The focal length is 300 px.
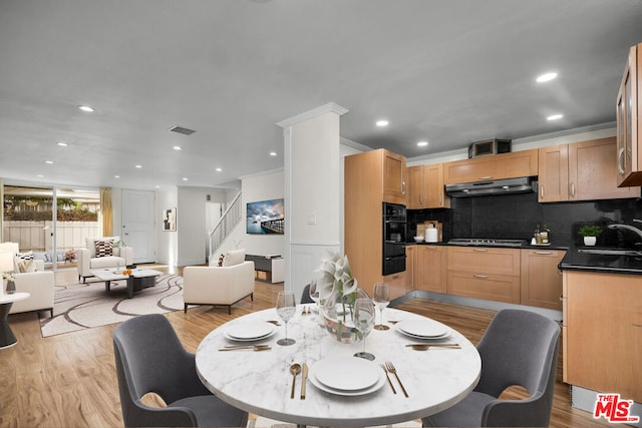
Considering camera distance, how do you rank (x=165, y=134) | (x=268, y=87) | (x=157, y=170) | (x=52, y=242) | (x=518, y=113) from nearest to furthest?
(x=268, y=87) → (x=518, y=113) → (x=165, y=134) → (x=157, y=170) → (x=52, y=242)

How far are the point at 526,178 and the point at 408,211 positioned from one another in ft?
5.94

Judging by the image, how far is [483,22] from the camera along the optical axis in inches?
75.9

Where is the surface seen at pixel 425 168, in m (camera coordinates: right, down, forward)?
(1.68, -0.72, 4.88)

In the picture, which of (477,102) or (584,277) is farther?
(477,102)

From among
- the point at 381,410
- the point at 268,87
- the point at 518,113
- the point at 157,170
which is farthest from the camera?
the point at 157,170

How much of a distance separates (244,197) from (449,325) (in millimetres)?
5737

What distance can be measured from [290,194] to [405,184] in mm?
1955

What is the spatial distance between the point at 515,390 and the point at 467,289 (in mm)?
2152

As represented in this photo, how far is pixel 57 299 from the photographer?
4.84 m

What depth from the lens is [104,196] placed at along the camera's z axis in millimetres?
9109

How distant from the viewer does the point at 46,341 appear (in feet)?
10.2

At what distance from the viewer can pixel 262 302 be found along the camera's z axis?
4.62 m

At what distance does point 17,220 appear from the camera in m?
8.08

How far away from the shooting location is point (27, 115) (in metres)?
3.41

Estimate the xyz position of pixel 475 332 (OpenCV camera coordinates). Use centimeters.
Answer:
(167, 127, 328)

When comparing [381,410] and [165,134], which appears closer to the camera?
[381,410]

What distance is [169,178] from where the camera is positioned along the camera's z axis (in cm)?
775

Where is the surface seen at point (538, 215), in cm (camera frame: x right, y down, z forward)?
(301, 1, 421)

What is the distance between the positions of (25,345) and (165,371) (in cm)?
292

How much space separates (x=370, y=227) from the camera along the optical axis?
399 centimetres

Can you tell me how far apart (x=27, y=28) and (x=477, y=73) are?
3.25 metres

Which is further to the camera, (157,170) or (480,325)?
(157,170)
